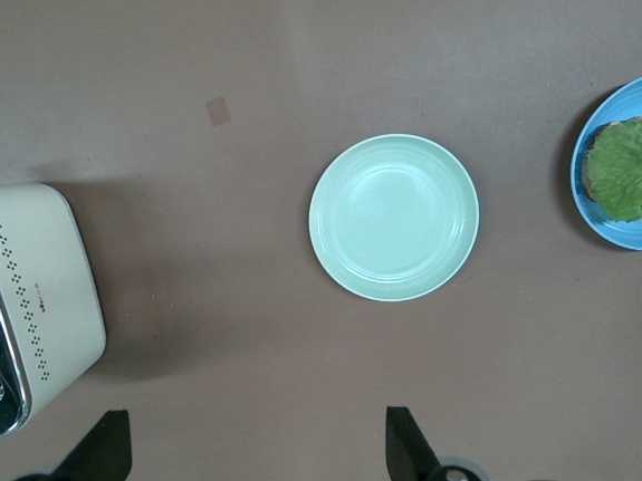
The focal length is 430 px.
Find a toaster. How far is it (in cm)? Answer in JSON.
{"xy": [11, 306], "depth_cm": 41.2}
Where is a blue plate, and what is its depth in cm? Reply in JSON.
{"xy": [585, 201], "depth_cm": 50.5}
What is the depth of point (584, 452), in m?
0.58
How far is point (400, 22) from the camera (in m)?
0.49
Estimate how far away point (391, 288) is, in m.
0.54
